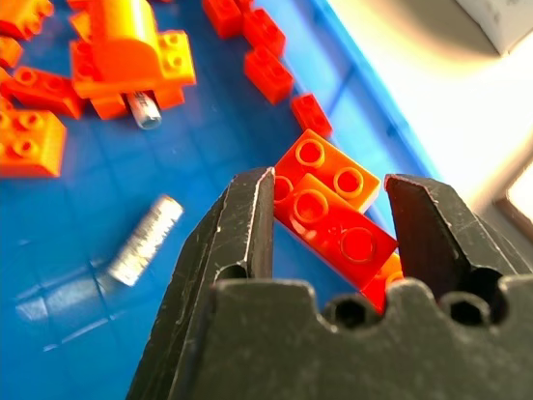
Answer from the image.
Operator: What's the end-to-end length of the grey-silver battery at [145, 242] in meters? No need to be exact.
Robot: 0.04 metres.
Operator: Planning a pinch grasp: is the grey-silver battery at [145, 242] narrower than the 0.03 metres finger gap? Yes or no?
Robot: Yes.
